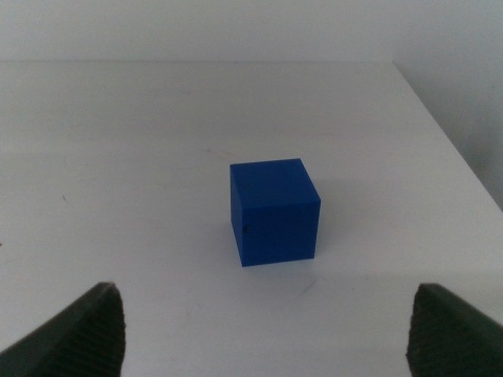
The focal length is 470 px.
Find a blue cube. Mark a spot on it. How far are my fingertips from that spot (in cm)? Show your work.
Where the fingertips would meet: pixel (266, 318), depth ≈ 11.9 cm
Blue cube: pixel (271, 213), depth ≈ 28.8 cm
Ahead = object depth - fingertip depth = 28.8 - 11.9 = 16.9 cm
Right of the fingertips ≈ 1.4 cm
Down from the fingertips ≈ -1.9 cm
Distance = √(ahead² + right² + down²) = √(16.9² + 1.4² + (-1.9)²) = 17.1 cm
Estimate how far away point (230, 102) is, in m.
0.525
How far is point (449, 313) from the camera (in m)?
0.098
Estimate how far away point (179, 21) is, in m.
0.599
